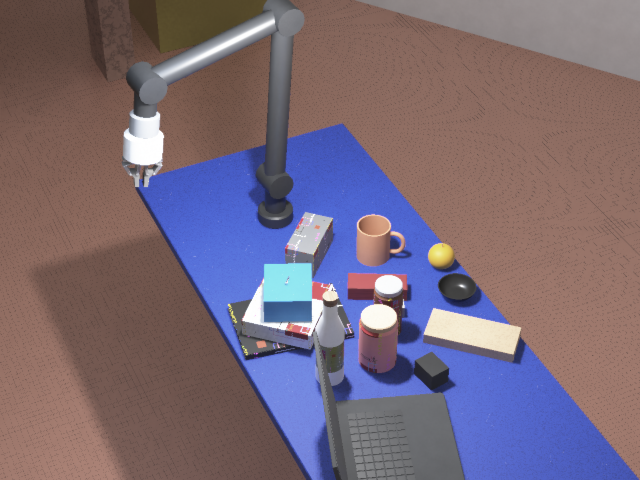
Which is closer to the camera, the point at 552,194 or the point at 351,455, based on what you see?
the point at 351,455

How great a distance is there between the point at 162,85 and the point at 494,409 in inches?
38.07

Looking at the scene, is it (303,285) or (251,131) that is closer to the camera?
(303,285)

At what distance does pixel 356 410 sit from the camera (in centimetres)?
267.7

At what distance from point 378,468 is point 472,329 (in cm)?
43.2

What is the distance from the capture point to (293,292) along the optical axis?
278.7 cm

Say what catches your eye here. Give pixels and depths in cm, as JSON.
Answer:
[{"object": "mug", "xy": [375, 240], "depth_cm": 297.9}]

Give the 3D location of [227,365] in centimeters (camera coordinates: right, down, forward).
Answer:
(-27.6, 37.5, 390.1)

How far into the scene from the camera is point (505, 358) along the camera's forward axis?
2793 mm

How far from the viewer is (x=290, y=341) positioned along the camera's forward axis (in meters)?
2.806

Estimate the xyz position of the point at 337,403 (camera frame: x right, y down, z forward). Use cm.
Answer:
(3.6, 33.7, 269.2)

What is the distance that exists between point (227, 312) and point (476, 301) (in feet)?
1.836

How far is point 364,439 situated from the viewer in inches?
103.03

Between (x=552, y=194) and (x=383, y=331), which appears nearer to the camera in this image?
(x=383, y=331)

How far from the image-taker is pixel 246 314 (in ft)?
9.266

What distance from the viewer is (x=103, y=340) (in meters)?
3.982

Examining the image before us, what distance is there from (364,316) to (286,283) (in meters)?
0.197

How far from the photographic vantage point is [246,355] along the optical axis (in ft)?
9.162
